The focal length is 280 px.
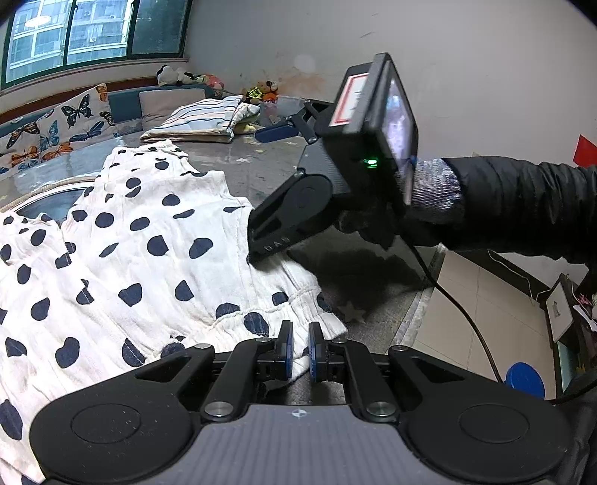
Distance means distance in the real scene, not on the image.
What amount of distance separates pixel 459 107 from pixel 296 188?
1.640 m

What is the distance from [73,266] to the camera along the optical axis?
0.163 metres

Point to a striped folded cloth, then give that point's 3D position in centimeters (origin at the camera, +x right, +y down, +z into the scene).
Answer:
(203, 119), at (-19.5, -29.0, 48.9)

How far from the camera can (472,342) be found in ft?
3.586

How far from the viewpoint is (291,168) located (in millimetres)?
430

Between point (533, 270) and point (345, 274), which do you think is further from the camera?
point (533, 270)

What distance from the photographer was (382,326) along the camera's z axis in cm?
19.0

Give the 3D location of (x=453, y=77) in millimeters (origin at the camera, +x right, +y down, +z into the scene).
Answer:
(905, -1078, 1160)

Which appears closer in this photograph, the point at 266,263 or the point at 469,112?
the point at 266,263

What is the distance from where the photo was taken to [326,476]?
0.040 meters

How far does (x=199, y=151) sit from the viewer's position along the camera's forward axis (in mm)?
444

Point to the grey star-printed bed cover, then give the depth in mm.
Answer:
[239, 164], 409 mm

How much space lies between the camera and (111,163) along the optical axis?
1.082ft

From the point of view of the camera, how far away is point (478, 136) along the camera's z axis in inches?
49.15

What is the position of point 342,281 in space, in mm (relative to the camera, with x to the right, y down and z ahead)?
(35, 16, 223)

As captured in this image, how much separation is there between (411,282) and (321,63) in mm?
1925

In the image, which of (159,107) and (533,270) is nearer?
(533,270)

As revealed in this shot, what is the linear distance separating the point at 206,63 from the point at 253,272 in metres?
2.811

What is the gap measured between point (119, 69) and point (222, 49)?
38.72 inches
